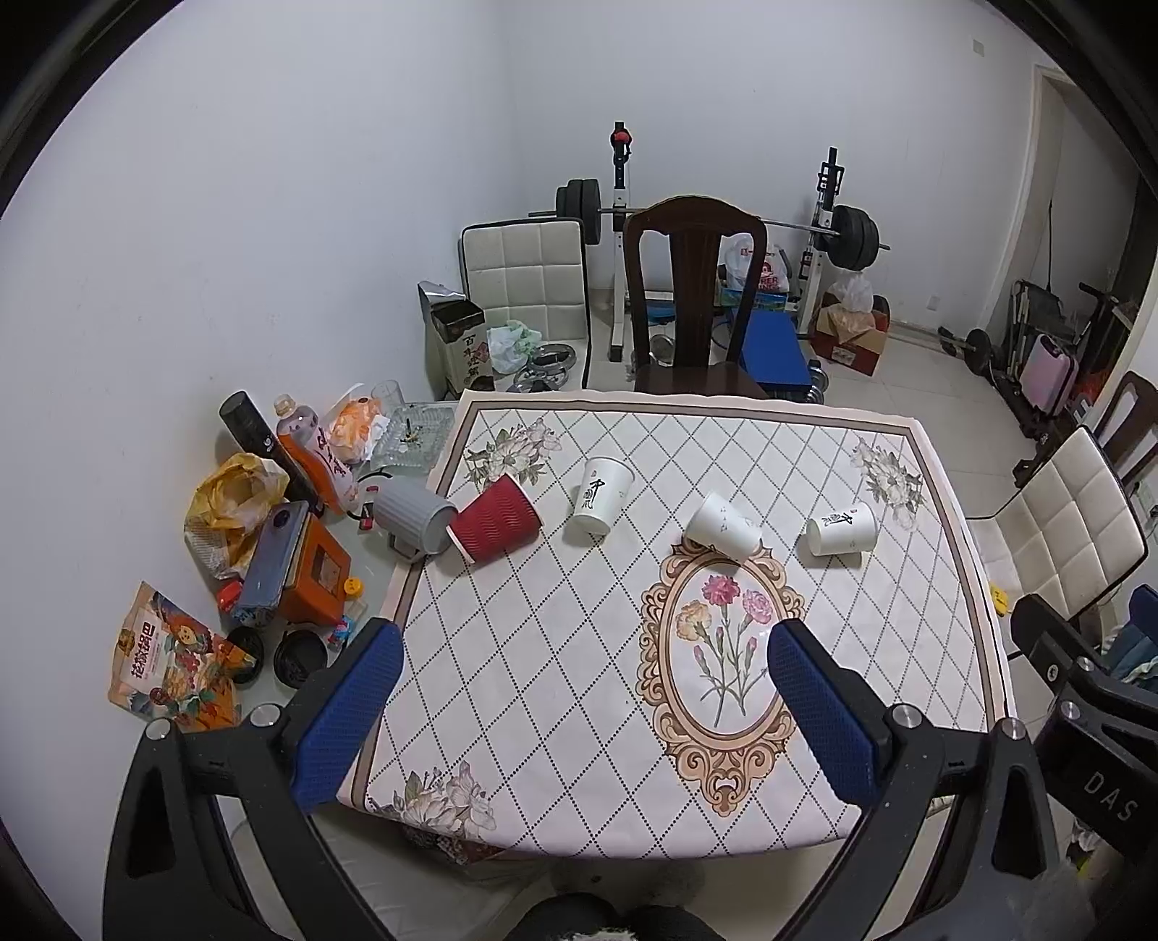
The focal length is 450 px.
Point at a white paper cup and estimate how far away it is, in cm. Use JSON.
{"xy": [609, 478], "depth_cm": 57.8}
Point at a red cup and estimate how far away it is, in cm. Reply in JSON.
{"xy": [500, 517], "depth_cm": 54.7}
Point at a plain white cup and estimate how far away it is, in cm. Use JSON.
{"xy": [717, 524], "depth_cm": 52.8}
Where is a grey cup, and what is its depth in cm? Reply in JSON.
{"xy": [416, 517], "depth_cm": 54.5}
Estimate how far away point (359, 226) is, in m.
0.74
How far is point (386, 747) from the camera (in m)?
0.42
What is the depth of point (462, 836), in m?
0.36
